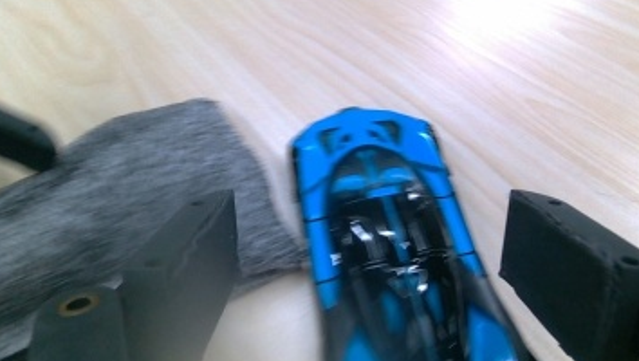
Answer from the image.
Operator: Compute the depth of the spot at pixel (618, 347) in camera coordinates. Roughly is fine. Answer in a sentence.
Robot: Relative to the camera, the spot at pixel (618, 347) sits at a depth of 6 centimeters.
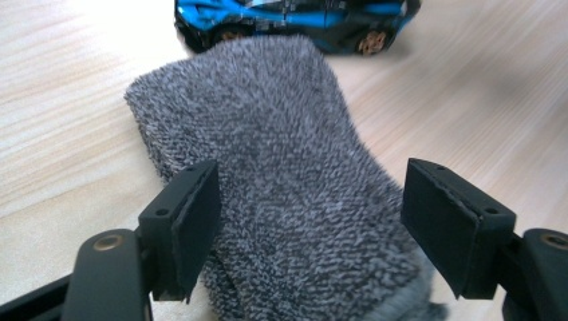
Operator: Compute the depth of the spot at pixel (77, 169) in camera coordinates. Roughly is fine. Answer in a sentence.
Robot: Relative to the camera, the spot at pixel (77, 169) sits at a depth of 13 centimeters.
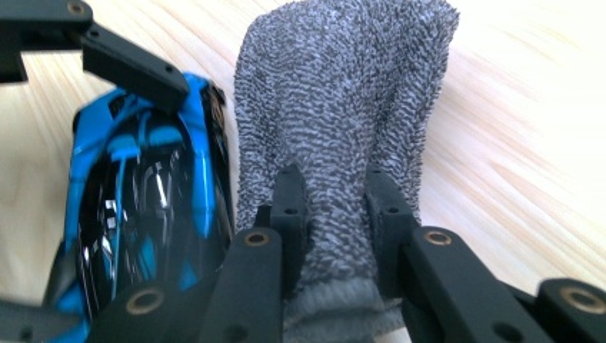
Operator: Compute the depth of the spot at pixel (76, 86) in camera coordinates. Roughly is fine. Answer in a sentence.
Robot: Relative to the camera, the spot at pixel (76, 86) sits at a depth of 19 centimeters.
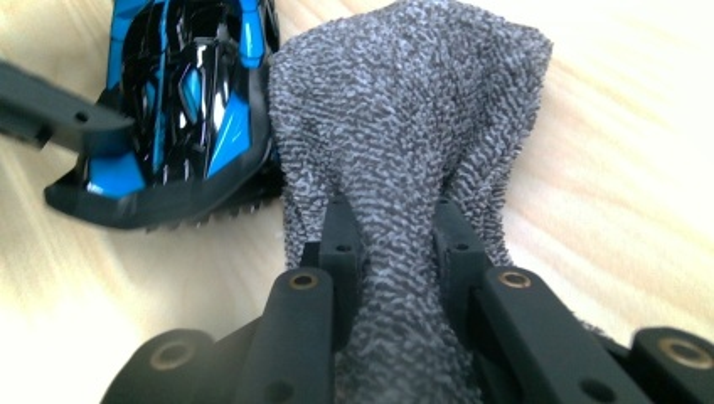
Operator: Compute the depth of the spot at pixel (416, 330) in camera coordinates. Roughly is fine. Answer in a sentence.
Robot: Relative to the camera, the spot at pixel (416, 330) sits at a depth of 7 centimeters.
